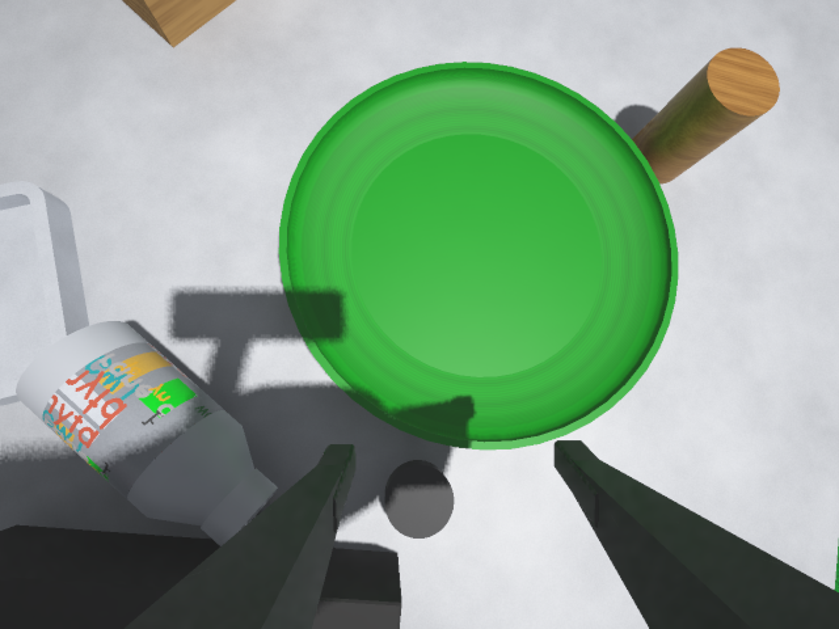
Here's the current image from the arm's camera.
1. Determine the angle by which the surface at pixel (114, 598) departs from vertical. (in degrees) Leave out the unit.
90
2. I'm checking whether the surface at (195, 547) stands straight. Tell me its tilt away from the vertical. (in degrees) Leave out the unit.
0
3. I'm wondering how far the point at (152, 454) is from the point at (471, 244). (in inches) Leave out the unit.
7.0
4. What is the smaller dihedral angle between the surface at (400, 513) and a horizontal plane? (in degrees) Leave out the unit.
0
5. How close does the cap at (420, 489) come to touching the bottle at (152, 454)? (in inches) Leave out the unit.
1.9
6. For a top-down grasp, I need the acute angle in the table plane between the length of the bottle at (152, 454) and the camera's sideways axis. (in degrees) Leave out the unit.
40
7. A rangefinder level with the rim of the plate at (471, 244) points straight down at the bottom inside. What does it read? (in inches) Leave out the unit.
0.6
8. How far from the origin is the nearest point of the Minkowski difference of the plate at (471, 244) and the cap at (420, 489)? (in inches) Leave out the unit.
0.5
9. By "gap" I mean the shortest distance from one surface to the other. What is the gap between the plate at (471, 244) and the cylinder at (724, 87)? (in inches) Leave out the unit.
0.2
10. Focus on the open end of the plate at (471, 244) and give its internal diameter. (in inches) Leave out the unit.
8.0
